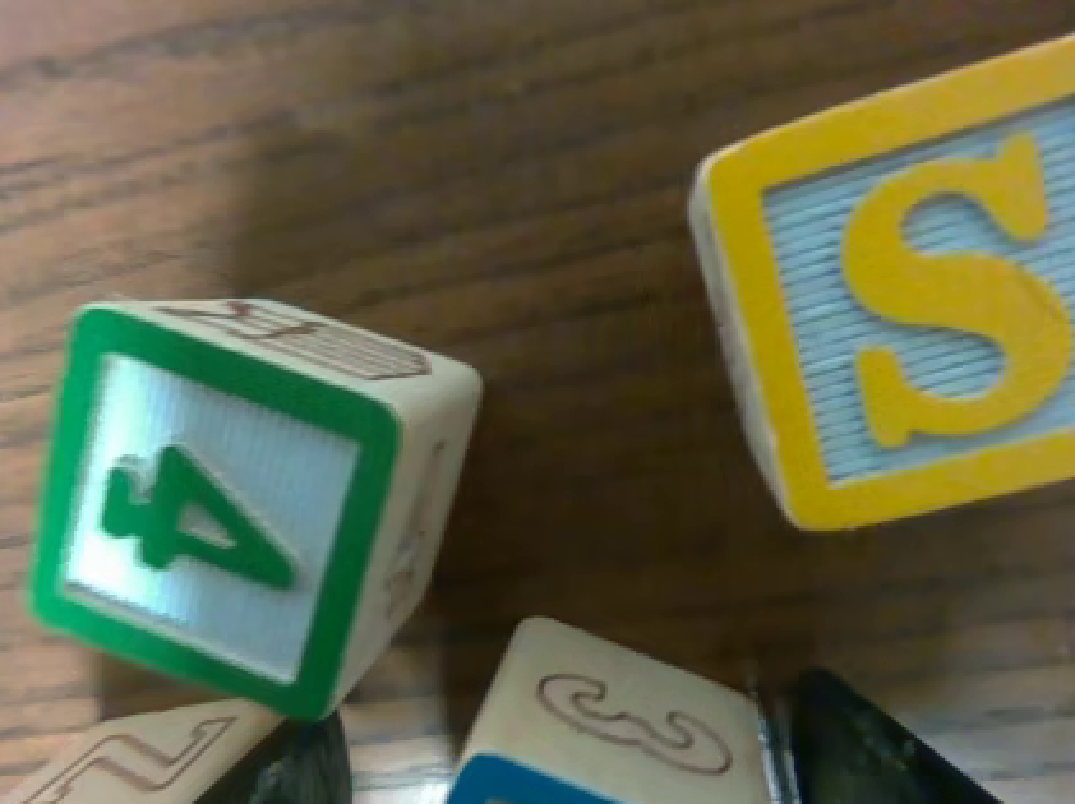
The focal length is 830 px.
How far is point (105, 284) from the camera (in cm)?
9.9
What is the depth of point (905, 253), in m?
0.06
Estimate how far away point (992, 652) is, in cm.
9.3
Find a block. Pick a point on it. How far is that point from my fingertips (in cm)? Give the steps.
Where the fingertips would meet: pixel (544, 759), depth ≈ 9.5 cm
Block: pixel (938, 228), depth ≈ 5.8 cm
Ahead = object depth − fingertip depth = 5.8 − 9.5 = -3.7 cm
Right of the fingertips ≈ 2.8 cm
Down from the fingertips ≈ -5.1 cm
Distance = √(ahead² + right² + down²) = √((-3.7)² + 2.8² + (-5.1)²) = 6.9 cm
